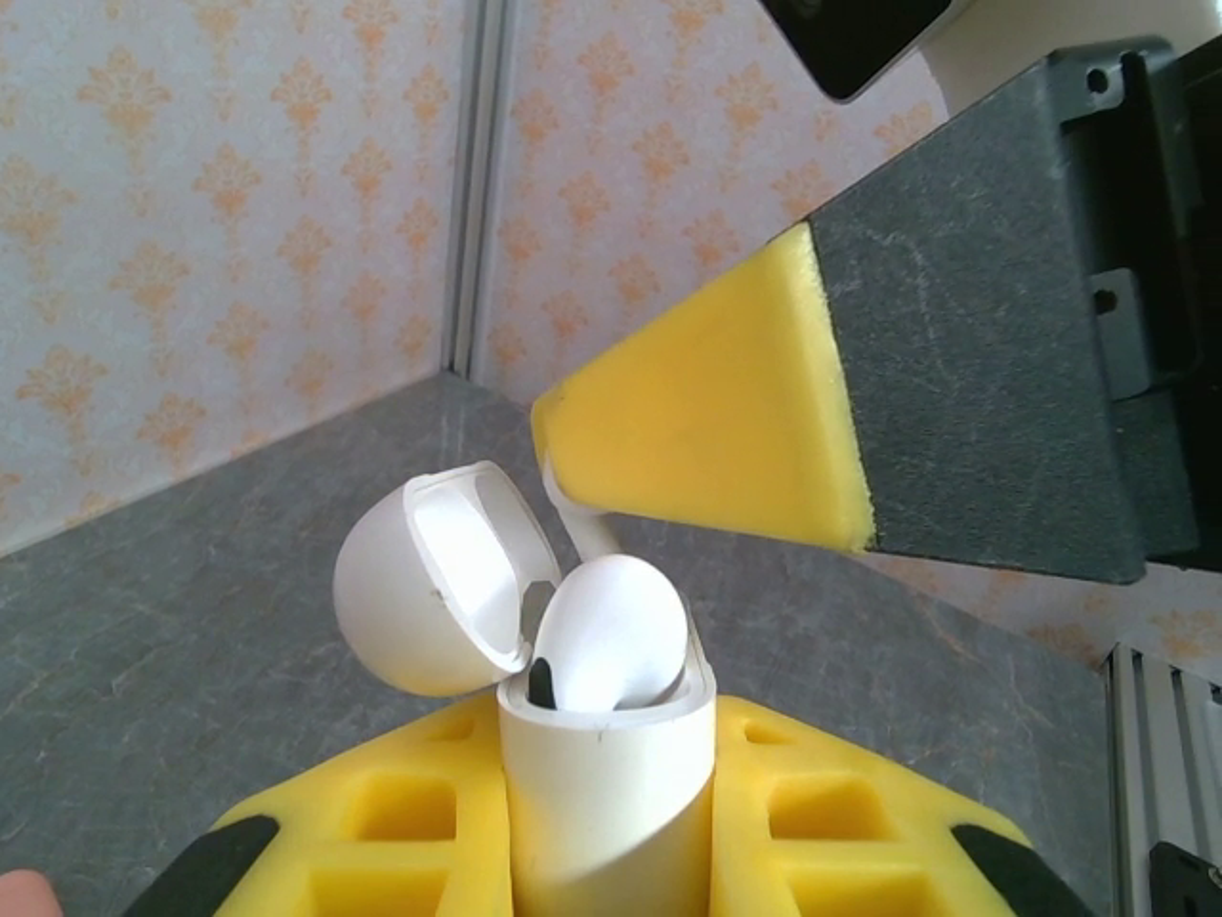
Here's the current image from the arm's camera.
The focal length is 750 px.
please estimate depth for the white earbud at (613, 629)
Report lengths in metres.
About 0.071 metres from the camera.
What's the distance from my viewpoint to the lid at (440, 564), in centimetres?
6.7 centimetres, roughly.
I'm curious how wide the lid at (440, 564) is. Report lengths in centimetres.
Best guess: 1.9 centimetres.
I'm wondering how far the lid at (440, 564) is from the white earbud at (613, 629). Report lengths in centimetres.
Roughly 1.7 centimetres.
